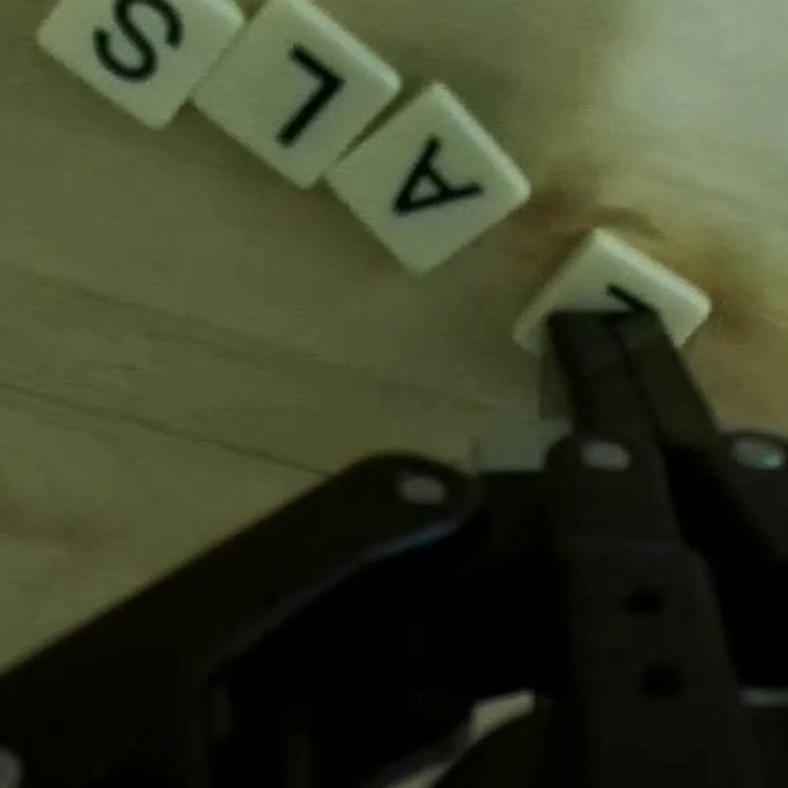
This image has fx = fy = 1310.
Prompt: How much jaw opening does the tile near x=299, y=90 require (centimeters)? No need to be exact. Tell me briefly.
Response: A grasp on the tile near x=299, y=90 requires a jaw opening of about 2 cm.

